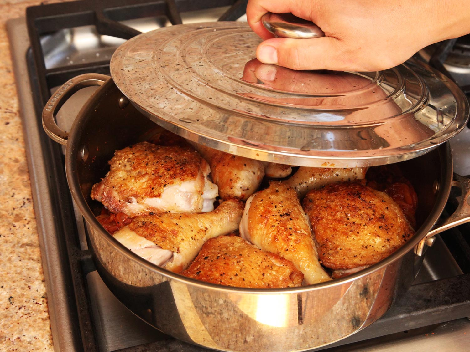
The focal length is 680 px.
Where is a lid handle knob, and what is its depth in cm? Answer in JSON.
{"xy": [290, 26], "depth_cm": 50.4}
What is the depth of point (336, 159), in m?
0.459
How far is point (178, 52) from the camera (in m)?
0.559
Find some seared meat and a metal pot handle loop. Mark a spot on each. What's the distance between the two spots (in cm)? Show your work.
Seared meat: at (180, 232), depth: about 53.7 cm
Metal pot handle loop: at (63, 98), depth: about 57.1 cm
Difference in the image plane: about 14.9 cm
Depth difference = 57.1 - 53.7 = 3.4 cm
Straight-line distance = sqrt(difference in the image plane^2 + depth difference^2) = sqrt(14.9^2 + 3.4^2) = 15.3 cm
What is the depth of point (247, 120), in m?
0.483
